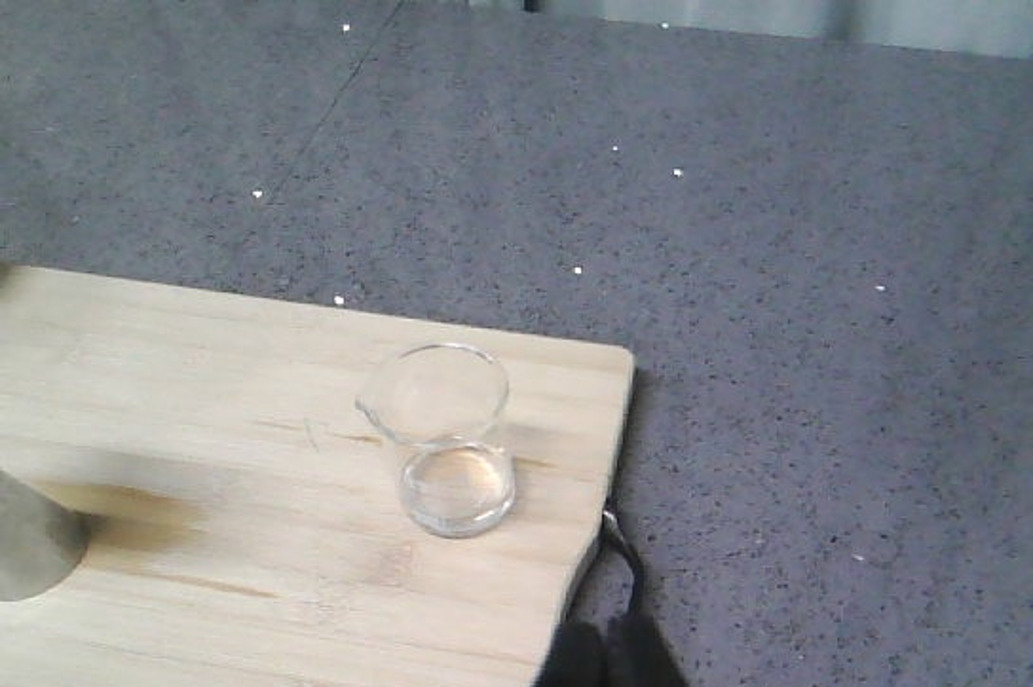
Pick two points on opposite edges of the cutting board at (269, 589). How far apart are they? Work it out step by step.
True size ≈ 18.6 cm
Edges: (54, 589), (570, 589)
Size in the image = 570 - 54 = 516 px
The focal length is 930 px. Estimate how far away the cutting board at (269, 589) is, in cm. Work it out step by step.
Distance = focal length * true size / size in the image = 930 * 18.6 / 516 = 33.5 cm
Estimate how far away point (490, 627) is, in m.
0.328
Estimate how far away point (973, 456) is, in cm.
40.3
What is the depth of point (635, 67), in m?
0.602
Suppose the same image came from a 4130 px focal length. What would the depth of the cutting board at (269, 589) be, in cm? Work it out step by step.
Distance = focal length * true size / size in the image = 4130 * 18.6 / 516 = 148.9 cm
